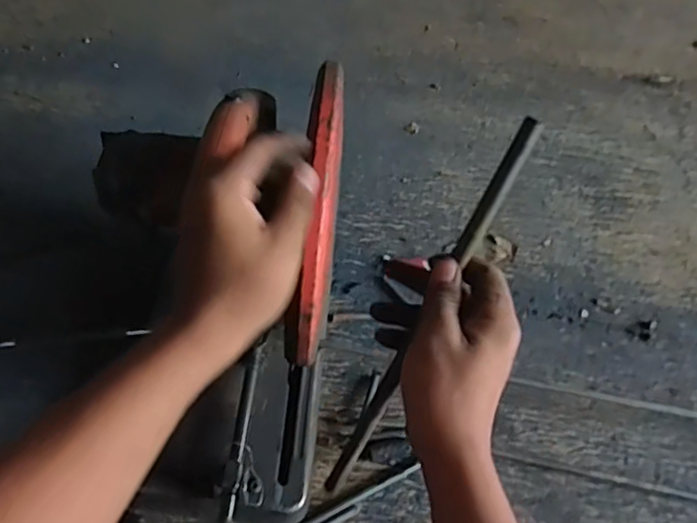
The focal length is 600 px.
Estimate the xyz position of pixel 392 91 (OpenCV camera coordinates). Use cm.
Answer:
(9.4, -36.9, 131.5)

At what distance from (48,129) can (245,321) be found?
979 millimetres

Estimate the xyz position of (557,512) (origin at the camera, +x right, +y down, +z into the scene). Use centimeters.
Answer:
(27.9, 33.7, 83.1)

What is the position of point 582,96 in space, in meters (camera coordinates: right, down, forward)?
(0.519, -0.367, 1.392)

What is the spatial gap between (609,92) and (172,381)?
4.468 ft

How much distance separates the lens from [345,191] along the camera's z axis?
1138 millimetres

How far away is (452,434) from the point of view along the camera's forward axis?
1.092 ft

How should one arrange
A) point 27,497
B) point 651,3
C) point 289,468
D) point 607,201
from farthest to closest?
point 651,3 > point 607,201 > point 289,468 > point 27,497

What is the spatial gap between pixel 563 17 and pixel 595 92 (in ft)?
0.94

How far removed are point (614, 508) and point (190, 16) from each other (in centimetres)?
126.9

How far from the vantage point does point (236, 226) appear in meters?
0.32

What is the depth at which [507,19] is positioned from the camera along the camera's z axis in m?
1.54

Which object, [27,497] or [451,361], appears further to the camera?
[451,361]

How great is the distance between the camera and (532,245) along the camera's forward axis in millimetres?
1112

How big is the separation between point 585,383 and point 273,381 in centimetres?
48.9

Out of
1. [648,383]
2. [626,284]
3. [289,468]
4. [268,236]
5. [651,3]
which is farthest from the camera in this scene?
[651,3]

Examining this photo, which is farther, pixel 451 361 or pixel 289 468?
pixel 289 468

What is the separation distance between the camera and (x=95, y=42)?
1.27 meters

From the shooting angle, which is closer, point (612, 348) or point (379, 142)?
point (612, 348)

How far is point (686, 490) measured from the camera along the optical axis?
0.87 meters

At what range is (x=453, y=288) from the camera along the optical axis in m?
0.38

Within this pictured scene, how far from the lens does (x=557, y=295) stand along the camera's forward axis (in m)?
1.05

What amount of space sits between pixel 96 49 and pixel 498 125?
2.883 ft
